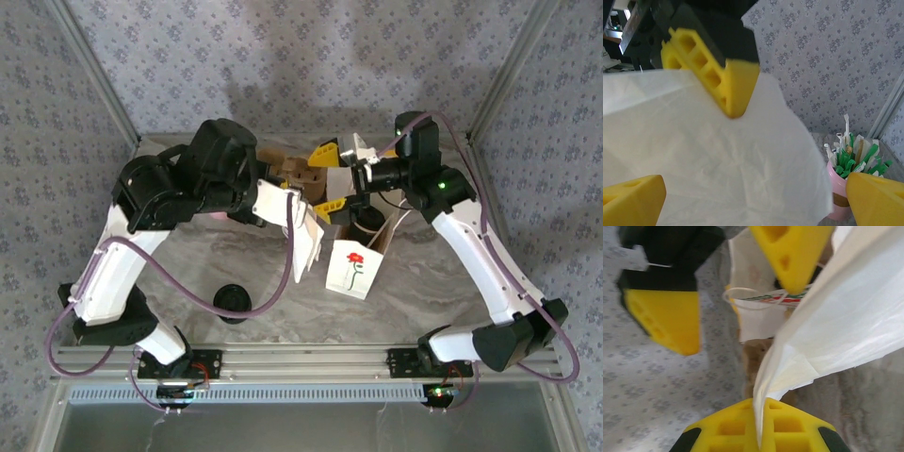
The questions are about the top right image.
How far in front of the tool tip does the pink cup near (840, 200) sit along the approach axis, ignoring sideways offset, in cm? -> 24.0 cm
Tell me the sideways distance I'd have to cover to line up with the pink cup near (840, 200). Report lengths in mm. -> right: 211 mm
